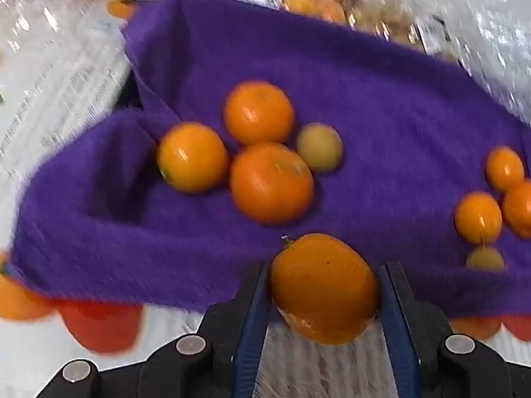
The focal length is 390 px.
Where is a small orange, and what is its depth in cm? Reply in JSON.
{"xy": [191, 154], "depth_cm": 17.8}
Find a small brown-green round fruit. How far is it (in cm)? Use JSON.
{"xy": [321, 146], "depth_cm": 22.2}
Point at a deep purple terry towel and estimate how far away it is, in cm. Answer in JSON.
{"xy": [100, 229], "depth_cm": 13.0}
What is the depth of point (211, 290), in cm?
15.2
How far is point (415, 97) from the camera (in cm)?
32.7
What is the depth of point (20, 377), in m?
0.11
